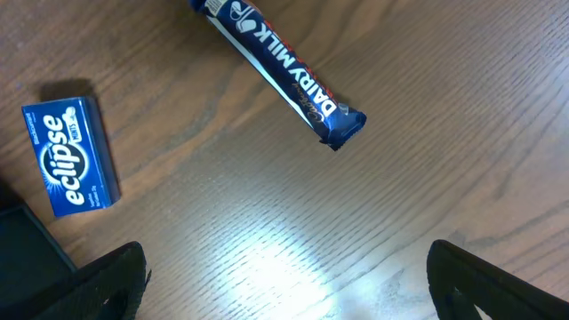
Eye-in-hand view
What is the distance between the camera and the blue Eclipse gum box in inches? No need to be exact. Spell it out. seven inches
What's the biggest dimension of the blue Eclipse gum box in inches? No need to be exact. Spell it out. three inches
